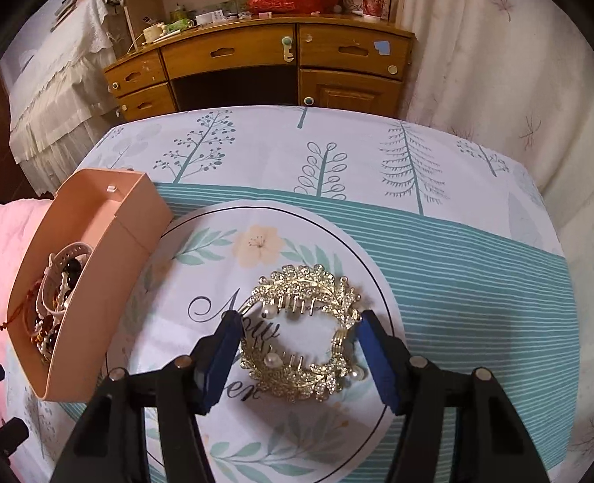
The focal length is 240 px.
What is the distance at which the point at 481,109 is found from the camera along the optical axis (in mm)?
306

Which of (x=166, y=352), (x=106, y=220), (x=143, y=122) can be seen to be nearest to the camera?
(x=166, y=352)

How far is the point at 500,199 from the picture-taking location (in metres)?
0.17

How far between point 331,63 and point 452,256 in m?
0.71

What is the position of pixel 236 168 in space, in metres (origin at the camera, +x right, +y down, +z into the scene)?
(-0.052, -0.063, 0.194)

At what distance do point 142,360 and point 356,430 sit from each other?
0.440 feet

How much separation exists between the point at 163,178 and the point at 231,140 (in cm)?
7.6

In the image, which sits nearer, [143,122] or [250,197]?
[250,197]

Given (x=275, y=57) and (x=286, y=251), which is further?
(x=275, y=57)

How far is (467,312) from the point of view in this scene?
123 mm

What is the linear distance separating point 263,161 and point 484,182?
22.2cm

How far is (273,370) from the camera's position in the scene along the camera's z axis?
0.11 metres

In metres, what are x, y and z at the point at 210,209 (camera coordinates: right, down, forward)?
(-0.065, -0.025, 0.172)

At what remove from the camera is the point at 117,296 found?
0.12 m

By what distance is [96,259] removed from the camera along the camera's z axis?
0.342 feet

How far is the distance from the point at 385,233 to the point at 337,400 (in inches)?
4.36

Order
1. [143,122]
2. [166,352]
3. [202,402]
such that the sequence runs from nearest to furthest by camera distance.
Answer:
1. [202,402]
2. [166,352]
3. [143,122]

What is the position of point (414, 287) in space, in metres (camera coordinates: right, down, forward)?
(0.074, 0.028, 0.135)

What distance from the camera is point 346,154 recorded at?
200 millimetres

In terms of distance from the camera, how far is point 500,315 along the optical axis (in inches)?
4.67

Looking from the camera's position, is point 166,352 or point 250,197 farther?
point 250,197

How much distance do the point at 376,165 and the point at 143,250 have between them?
198 millimetres

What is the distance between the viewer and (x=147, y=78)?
63.3 cm
